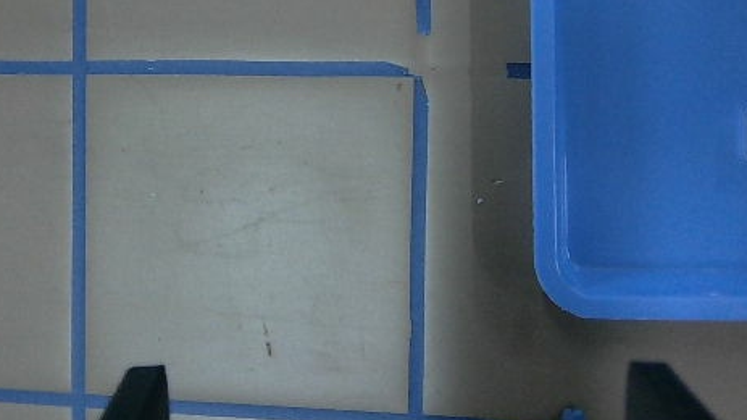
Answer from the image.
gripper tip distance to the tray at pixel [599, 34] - 38 centimeters
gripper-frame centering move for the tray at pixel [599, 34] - right by 15 centimeters, then up by 6 centimeters
